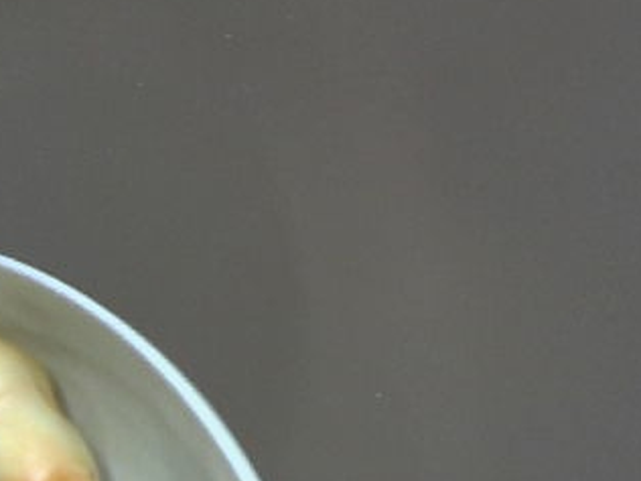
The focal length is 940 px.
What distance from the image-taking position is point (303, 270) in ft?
1.16

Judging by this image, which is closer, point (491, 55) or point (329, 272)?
point (491, 55)

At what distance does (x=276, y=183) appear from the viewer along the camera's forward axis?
354 millimetres

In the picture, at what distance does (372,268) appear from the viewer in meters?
0.34

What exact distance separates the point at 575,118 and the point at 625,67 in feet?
0.08

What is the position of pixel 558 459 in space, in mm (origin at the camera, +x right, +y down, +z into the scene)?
(81, 74, 320)

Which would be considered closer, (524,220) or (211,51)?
(524,220)

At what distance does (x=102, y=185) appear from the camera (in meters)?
0.38

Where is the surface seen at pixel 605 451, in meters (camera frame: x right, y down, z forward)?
(0.095, 0.070, 0.314)

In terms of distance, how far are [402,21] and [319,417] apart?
5.83 inches

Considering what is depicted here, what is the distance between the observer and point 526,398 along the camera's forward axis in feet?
1.06

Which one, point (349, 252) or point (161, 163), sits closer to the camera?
point (349, 252)

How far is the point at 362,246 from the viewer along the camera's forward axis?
1.124ft

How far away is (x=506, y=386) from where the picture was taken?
12.82 inches

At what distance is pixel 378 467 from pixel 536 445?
2.31 inches

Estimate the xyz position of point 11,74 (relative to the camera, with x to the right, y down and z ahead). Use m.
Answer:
(-0.128, -0.070, 0.397)

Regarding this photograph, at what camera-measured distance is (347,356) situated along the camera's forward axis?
348 millimetres

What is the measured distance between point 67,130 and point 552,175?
0.646 ft

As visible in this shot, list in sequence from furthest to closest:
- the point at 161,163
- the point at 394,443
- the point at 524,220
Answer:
the point at 161,163 > the point at 394,443 > the point at 524,220

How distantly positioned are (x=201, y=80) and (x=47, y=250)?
0.10m

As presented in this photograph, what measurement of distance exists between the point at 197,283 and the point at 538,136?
0.14m

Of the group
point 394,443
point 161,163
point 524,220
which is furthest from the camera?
point 161,163

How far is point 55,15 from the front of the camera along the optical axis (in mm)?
387
